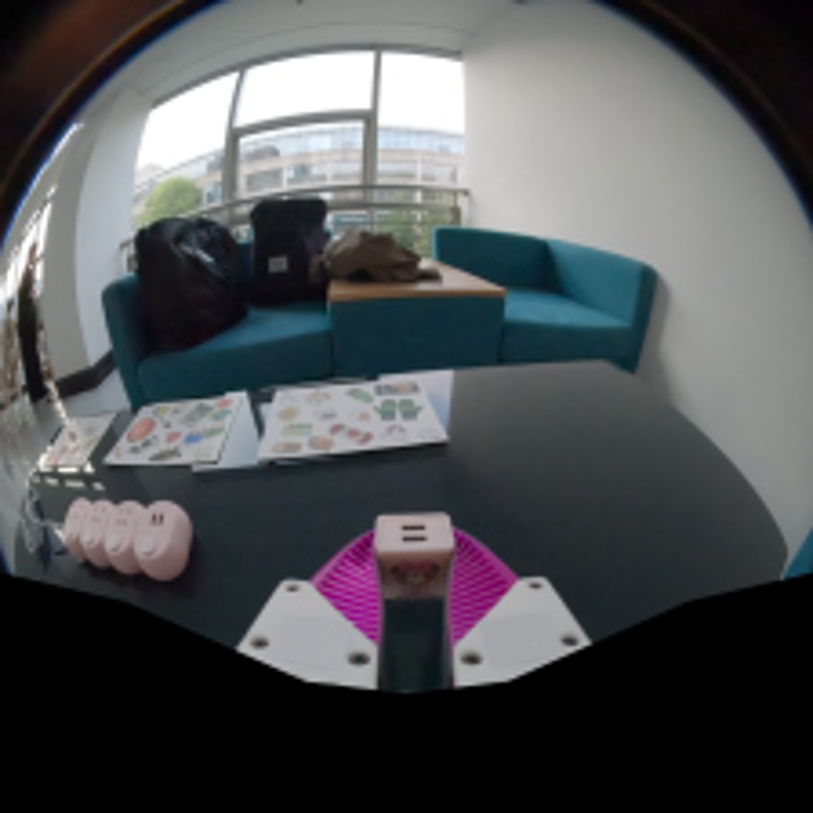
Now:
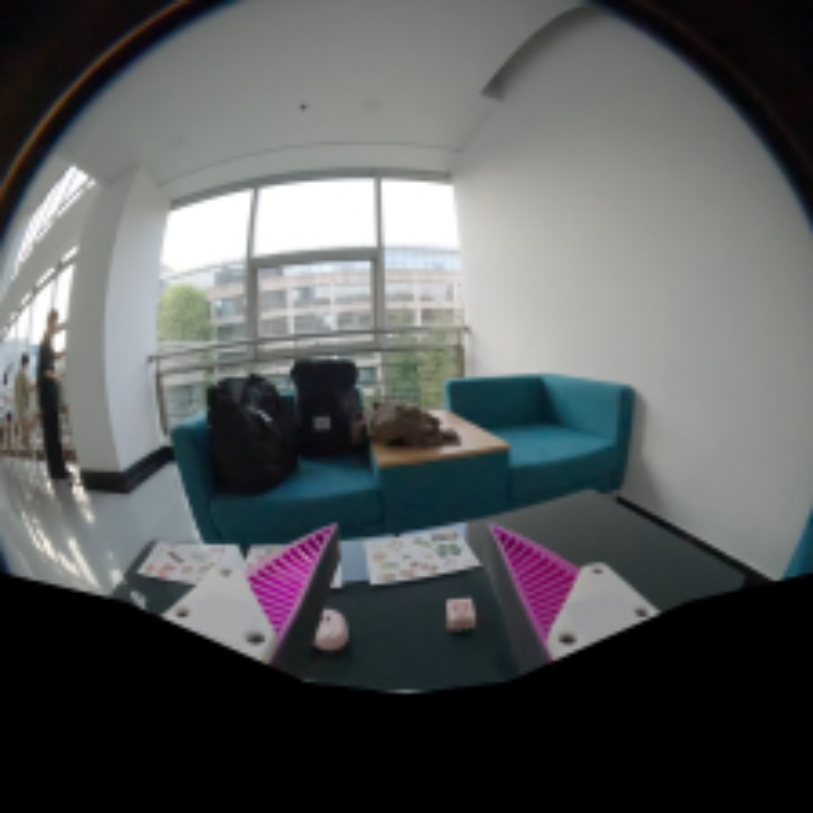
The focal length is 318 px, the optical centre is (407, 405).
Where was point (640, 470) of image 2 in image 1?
[656, 361]
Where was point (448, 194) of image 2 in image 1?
[456, 70]
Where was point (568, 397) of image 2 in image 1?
[578, 267]
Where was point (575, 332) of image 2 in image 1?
[591, 199]
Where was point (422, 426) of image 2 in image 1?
[393, 256]
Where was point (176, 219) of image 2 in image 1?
[157, 114]
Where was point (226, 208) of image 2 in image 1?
[211, 94]
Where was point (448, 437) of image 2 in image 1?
[427, 275]
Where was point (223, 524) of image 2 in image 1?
[148, 386]
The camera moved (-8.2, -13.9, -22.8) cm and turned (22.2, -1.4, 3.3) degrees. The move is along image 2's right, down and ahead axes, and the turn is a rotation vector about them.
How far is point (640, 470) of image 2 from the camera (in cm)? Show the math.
Same point in image 1: (656, 361)
Lens distortion: too large to triangulate
Depth by eye ≈ 114.1 cm
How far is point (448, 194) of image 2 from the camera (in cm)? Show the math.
Same point in image 1: (456, 70)
Lens distortion: too large to triangulate
Depth by eye ≈ 291.8 cm
